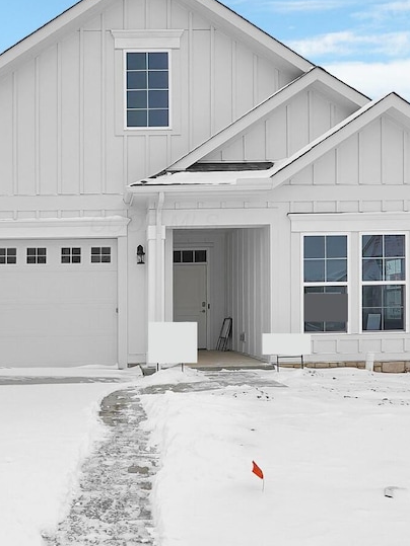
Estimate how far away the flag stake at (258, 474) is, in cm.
555.1
